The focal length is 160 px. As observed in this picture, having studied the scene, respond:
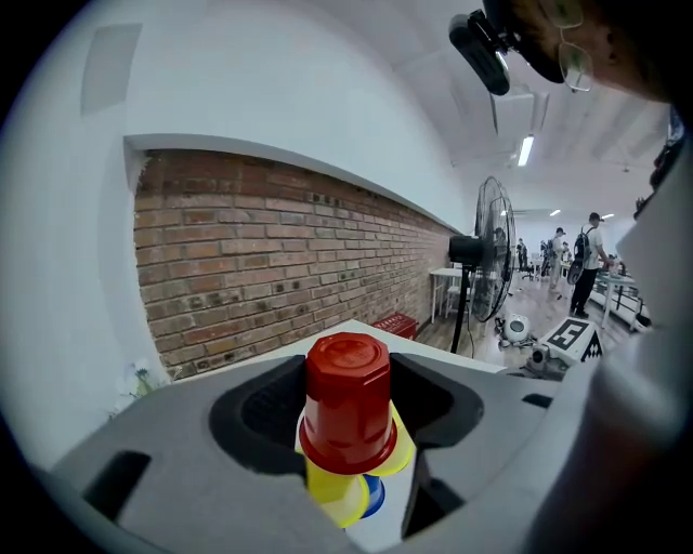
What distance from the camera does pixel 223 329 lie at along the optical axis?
0.51 m

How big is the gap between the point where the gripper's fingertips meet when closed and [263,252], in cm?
61.5

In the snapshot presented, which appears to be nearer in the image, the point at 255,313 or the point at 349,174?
the point at 255,313

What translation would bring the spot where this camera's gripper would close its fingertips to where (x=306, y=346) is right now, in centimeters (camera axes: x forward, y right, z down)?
(36.9, -13.0, 16.8)

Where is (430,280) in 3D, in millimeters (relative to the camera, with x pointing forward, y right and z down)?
(2034, 1124, 61)

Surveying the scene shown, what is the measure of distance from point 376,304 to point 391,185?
2.711 ft

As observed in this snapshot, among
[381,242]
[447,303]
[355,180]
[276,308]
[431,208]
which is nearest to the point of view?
[276,308]

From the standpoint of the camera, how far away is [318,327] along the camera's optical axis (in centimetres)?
81.9

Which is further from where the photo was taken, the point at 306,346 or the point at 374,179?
the point at 374,179

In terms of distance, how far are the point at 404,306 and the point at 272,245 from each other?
130.8 cm

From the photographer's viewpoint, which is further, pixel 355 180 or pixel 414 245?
pixel 414 245

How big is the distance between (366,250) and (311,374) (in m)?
1.00

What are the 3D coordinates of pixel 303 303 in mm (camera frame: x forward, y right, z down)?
(749, -200, 129)

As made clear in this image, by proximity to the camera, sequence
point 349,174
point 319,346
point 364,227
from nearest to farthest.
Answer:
point 319,346, point 349,174, point 364,227

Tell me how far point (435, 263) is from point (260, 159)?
7.692ft

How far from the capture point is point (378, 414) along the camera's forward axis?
7.4cm

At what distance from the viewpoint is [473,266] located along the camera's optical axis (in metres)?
0.75

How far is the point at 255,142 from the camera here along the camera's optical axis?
0.40 metres

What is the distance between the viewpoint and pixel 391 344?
481mm

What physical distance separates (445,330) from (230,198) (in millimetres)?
2521

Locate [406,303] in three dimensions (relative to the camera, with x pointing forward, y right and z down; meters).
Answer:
(1.539, 0.595, 0.269)

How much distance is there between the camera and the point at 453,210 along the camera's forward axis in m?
2.22

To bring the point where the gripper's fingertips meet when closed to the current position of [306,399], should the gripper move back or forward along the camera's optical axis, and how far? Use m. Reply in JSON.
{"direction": "back", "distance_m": 0.028}

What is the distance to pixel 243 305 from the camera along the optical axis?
0.56 metres

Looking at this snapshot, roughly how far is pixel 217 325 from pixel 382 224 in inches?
45.13

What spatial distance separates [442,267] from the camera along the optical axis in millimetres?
2485

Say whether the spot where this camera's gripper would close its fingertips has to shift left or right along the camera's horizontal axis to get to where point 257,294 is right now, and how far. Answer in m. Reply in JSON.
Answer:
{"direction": "left", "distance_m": 0.359}
